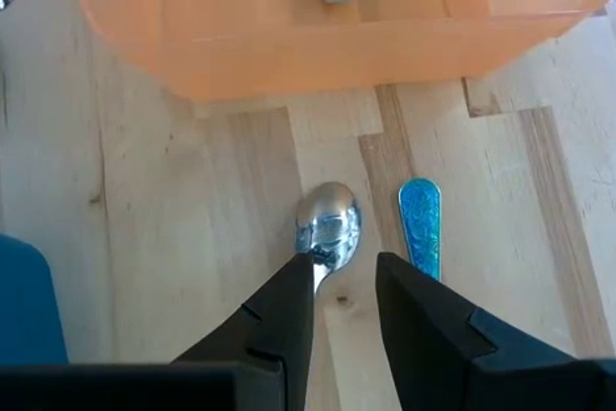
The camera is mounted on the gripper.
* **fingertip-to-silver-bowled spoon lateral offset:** Left by 0.4 centimeters.
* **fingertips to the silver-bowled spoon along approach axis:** 8.4 centimeters.
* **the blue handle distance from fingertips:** 9.8 centimeters.
